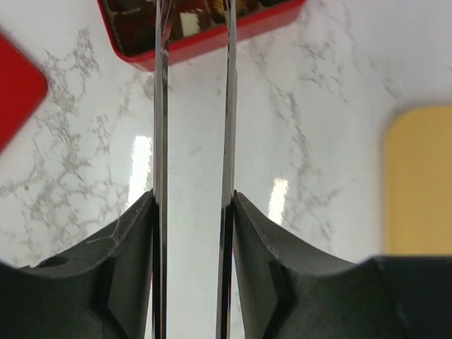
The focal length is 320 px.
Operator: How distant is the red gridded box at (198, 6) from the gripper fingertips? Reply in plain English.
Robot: That's about 21.9 centimeters.
